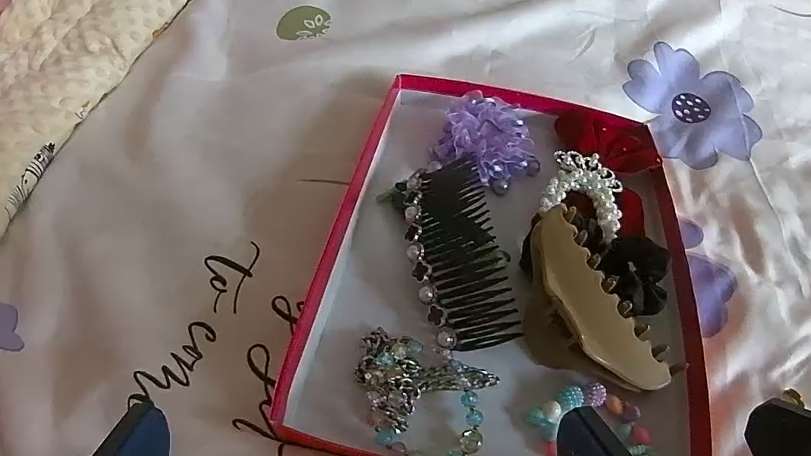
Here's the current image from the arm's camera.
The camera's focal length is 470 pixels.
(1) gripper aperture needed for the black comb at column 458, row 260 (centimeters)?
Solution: 4.8 cm
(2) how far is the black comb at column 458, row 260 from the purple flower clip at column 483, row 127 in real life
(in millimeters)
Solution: 116 mm
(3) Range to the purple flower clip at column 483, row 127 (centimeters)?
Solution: 30.4 cm
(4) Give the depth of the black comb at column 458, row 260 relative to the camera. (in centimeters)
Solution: 24.5 cm
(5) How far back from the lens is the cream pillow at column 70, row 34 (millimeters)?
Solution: 397 mm
